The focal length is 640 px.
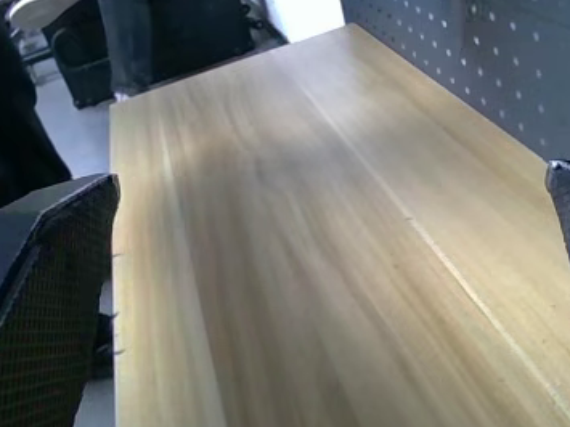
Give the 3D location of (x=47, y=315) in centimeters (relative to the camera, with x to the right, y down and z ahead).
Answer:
(-2.7, 1.2, 7.4)

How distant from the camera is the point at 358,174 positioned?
1.504 feet

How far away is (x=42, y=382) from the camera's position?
0.237 ft

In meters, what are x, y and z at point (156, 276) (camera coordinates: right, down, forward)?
(-0.084, 0.041, 0.420)

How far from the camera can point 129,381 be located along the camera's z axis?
350mm

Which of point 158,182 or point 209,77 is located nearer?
point 158,182

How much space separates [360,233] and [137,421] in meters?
0.170

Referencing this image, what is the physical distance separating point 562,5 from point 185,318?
0.281 metres

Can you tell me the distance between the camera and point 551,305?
1.041 feet

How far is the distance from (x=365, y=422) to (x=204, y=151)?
31.6 centimetres

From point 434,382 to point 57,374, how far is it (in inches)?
9.79

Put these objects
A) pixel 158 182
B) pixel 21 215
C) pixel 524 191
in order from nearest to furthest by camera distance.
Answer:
1. pixel 21 215
2. pixel 524 191
3. pixel 158 182

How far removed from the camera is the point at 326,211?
0.431 m

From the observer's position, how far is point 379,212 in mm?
417

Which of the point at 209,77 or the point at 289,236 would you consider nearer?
the point at 289,236

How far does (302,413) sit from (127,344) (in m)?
0.124

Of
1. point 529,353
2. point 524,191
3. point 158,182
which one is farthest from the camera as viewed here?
point 158,182

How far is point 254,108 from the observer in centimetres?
59.7

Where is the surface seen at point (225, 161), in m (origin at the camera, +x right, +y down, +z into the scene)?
(-0.050, -0.044, 0.526)

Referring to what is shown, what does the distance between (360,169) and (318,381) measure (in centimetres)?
19.1

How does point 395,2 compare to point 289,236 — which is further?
point 395,2

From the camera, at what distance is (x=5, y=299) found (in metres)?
0.066

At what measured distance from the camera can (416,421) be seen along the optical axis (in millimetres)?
285
